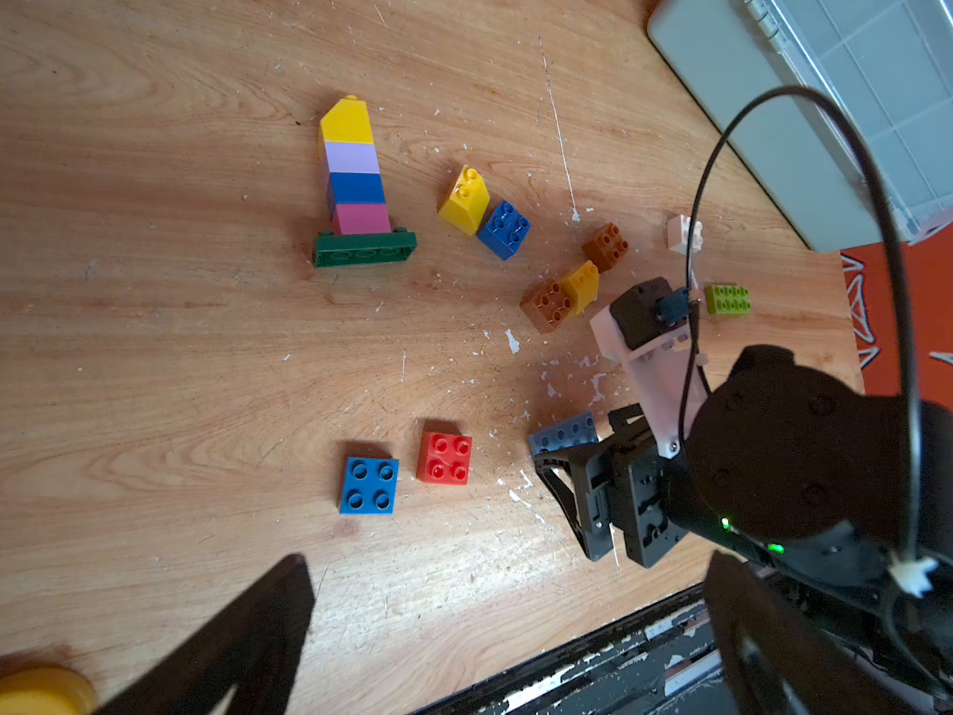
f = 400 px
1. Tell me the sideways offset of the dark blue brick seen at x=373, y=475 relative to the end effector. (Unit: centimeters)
8.2 centimeters left
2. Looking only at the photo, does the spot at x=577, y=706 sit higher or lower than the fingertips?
lower
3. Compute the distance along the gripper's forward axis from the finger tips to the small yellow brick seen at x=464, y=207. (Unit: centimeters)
25.3 centimeters
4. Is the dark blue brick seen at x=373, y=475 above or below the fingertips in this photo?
above
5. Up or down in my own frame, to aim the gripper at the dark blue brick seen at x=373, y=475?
down
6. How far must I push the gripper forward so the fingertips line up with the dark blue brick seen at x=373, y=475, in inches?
5.0 inches
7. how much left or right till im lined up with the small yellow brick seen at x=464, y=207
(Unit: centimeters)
3.0 centimeters left
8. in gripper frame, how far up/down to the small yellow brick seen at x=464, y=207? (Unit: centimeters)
3.9 centimeters up
